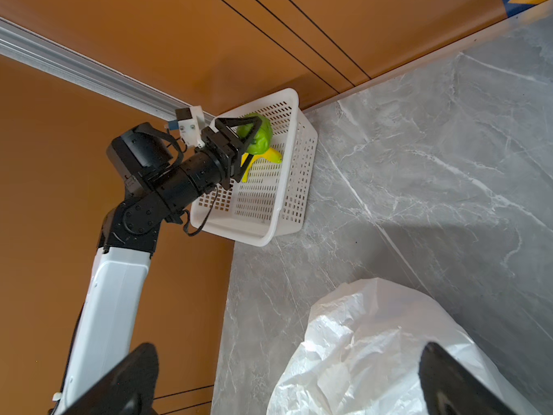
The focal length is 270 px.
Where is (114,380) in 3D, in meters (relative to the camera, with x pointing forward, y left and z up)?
(0.078, 0.044, -0.044)

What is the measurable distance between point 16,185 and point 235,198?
1.399ft

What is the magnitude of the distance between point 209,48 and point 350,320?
469 millimetres

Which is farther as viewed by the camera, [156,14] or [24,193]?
[24,193]

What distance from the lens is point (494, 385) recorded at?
19.2 centimetres

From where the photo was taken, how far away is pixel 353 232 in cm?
44.5

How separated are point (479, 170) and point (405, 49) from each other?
0.733 ft

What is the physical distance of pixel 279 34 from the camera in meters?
0.432

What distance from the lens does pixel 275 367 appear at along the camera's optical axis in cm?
52.7

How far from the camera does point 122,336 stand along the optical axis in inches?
13.25

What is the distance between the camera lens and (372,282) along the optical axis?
31.3 centimetres

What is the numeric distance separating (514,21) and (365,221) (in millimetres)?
307

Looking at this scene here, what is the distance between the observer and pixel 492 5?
33.3 centimetres

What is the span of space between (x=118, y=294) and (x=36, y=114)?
417 mm

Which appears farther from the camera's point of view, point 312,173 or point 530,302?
point 312,173

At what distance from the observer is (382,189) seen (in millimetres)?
419

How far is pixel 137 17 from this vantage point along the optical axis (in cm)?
43.8

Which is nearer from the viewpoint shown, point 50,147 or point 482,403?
point 482,403

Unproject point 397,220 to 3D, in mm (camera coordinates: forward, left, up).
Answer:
(391, -176, -17)

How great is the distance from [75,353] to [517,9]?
658mm

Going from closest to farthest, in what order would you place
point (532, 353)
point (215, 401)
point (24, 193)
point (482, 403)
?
point (482, 403)
point (532, 353)
point (24, 193)
point (215, 401)

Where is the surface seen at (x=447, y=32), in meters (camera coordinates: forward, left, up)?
(0.382, -0.249, 0.238)

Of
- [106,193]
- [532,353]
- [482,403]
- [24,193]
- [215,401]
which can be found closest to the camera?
[482,403]
